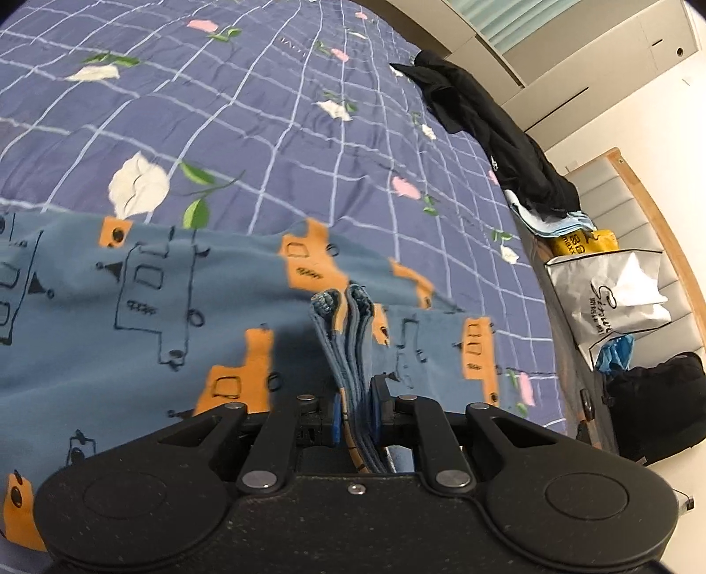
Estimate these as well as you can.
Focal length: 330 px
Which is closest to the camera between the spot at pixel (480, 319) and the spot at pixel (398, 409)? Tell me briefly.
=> The spot at pixel (398, 409).
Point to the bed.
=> (265, 111)
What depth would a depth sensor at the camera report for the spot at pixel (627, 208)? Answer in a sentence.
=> Its depth is about 1167 millimetres.
